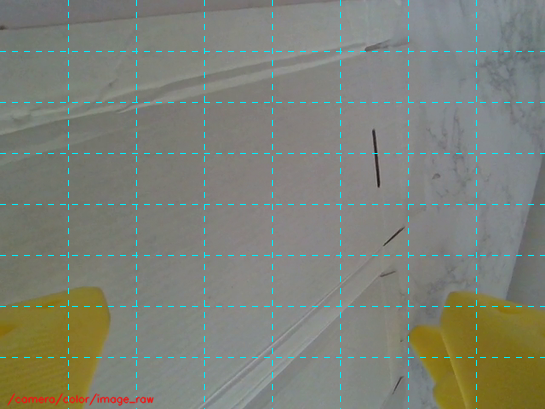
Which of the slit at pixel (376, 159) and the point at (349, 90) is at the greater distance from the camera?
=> the slit at pixel (376, 159)
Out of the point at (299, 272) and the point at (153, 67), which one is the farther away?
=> the point at (299, 272)
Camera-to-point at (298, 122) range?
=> approx. 16.7 centimetres
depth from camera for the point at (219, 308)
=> approx. 15.3 centimetres
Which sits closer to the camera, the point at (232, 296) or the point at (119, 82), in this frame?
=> the point at (119, 82)
